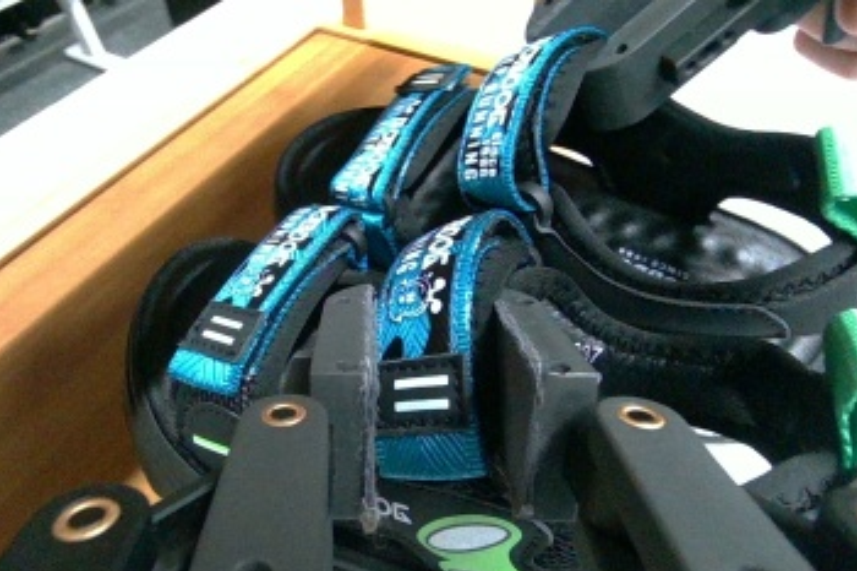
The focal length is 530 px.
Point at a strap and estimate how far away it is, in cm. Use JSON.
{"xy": [437, 292], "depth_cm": 9.3}
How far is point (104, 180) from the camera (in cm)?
29.1
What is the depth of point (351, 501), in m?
0.075
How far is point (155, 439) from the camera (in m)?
0.127
